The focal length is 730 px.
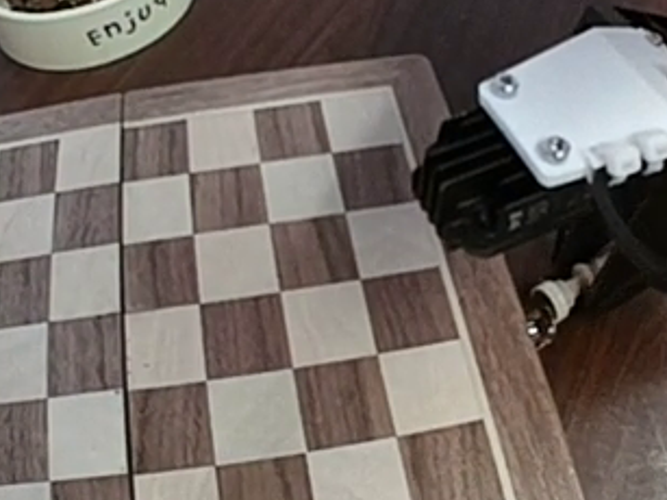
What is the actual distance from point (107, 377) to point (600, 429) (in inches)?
7.11

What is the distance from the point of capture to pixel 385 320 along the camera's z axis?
0.259 metres

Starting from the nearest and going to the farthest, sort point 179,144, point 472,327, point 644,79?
point 644,79 < point 472,327 < point 179,144

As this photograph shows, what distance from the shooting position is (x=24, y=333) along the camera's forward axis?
0.256m

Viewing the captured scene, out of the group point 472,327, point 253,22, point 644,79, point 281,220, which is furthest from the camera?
point 253,22

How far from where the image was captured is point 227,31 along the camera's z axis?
0.380 metres

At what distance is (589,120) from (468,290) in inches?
3.88

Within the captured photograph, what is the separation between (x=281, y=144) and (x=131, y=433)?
0.134 metres

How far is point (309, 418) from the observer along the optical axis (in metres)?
0.239

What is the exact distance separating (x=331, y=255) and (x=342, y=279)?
0.011 meters

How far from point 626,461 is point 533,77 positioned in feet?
0.492

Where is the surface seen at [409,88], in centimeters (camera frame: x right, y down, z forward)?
(3.4, -7.2, 32.0)

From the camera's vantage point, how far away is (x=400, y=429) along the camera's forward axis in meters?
0.236

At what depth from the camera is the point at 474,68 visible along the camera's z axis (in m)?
0.361

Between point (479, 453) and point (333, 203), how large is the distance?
0.112 metres

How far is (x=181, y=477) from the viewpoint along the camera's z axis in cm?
22.8

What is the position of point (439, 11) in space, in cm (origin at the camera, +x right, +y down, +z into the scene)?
(5.9, -13.1, 38.7)

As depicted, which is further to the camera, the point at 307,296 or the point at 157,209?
the point at 157,209

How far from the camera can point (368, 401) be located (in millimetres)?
243

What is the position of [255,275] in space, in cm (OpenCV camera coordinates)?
(-2.9, 0.9, 26.9)

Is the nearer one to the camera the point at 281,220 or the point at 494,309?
the point at 494,309

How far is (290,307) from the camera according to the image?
0.262m

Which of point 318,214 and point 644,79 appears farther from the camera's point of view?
point 318,214
